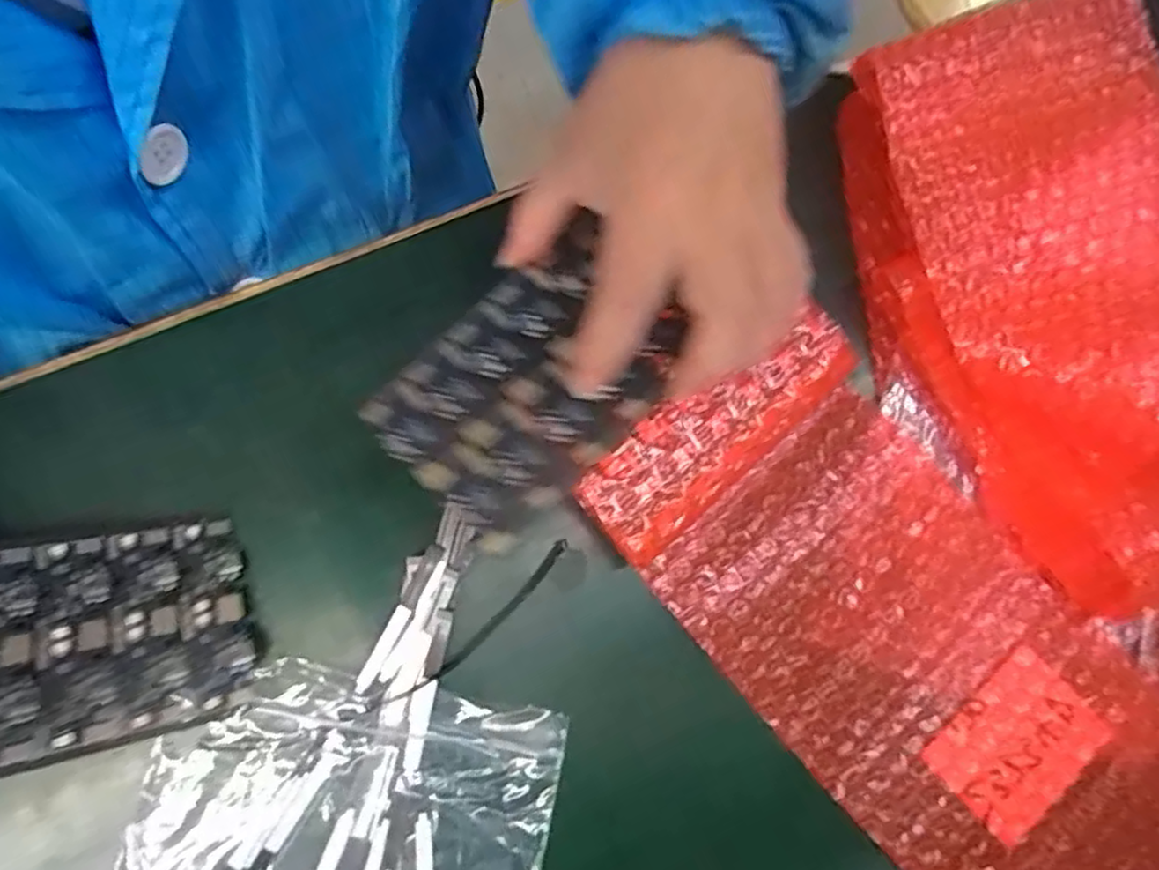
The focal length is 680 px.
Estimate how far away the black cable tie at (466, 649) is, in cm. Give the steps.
Endpoints: (361, 716), (567, 545)
Physical size ≈ 11.1 cm
Apparent size = √((567 − 361)² + (716 − 545)²) = 268 px
Distance from the camera = focal length × physical size / apparent size = 680 × 11.1 / 268 = 28.2 cm
